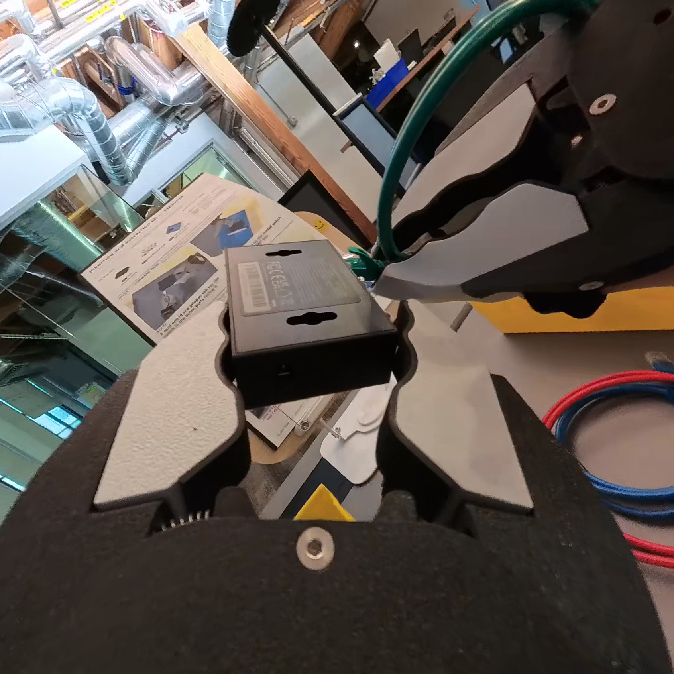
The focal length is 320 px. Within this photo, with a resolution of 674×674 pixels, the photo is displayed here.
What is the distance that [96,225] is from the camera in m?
4.296

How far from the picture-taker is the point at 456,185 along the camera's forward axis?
13.3 centimetres

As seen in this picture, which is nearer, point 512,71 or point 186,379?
point 186,379

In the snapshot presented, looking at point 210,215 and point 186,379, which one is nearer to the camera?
point 186,379

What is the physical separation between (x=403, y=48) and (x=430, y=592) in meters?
3.157

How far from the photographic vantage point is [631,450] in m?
0.291

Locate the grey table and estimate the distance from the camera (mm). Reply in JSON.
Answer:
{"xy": [620, 338], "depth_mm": 363}

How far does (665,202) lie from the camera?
86 mm

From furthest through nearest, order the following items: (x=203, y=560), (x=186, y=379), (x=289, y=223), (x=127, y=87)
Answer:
(x=127, y=87) → (x=289, y=223) → (x=186, y=379) → (x=203, y=560)

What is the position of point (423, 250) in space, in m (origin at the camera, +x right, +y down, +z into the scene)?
(0.036, -0.037, 0.138)

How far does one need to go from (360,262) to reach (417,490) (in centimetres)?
11.3

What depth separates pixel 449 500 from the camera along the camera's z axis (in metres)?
0.065

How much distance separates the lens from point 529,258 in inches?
4.22

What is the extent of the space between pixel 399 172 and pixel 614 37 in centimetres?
6.9

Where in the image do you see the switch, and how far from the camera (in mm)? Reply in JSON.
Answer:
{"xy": [312, 319], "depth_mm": 111}

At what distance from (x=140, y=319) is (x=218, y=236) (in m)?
0.169

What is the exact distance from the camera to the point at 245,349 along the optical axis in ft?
0.307

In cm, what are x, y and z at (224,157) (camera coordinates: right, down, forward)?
(-143.1, -225.9, 385.1)

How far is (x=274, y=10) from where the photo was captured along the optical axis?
5.418ft
